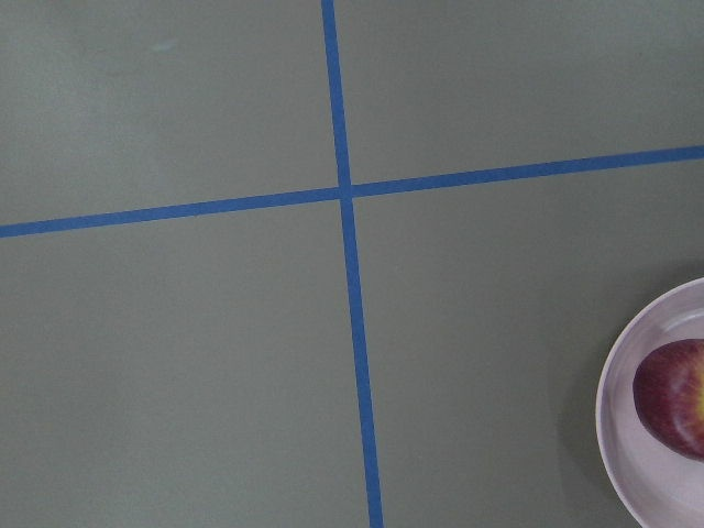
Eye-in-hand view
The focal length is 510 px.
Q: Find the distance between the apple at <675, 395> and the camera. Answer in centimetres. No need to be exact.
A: 31 centimetres
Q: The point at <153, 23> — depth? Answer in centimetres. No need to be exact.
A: 43 centimetres
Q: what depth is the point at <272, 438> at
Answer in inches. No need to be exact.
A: 15 inches
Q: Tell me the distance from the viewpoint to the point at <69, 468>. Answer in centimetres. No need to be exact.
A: 41 centimetres
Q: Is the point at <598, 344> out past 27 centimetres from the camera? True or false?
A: True
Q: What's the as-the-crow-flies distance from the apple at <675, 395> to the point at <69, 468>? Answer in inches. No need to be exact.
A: 17 inches
